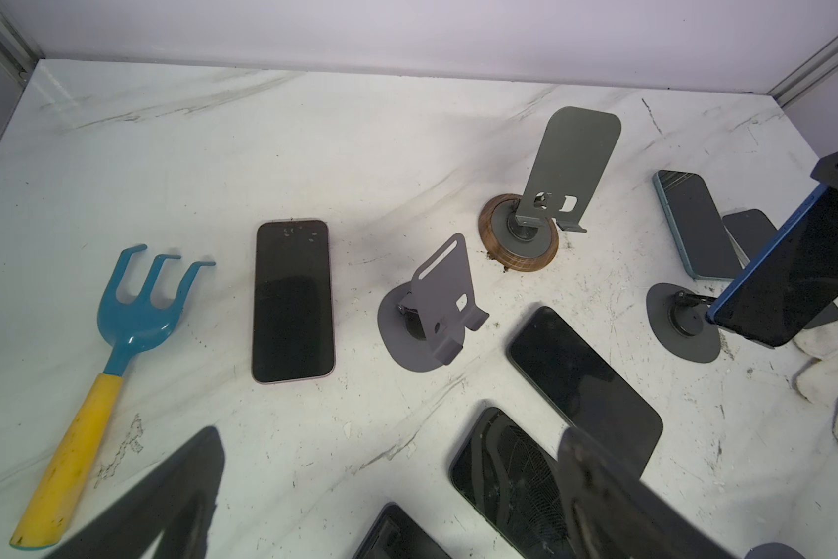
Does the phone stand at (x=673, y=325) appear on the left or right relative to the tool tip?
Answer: Confirmed: right.
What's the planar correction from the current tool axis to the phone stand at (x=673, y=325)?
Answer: Move 12 inches to the right and 5 inches down.
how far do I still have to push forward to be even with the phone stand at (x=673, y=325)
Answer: It's 9 inches.
